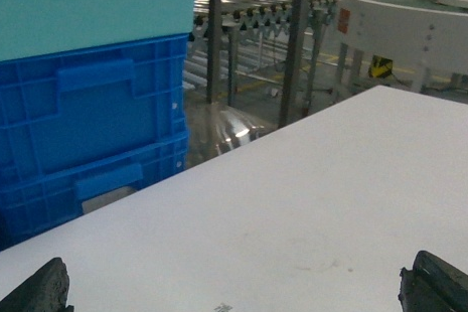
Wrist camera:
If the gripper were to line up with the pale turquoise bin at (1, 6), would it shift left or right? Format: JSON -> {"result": "left"}
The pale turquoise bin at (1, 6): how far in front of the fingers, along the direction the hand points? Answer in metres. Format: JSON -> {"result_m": 0.388}
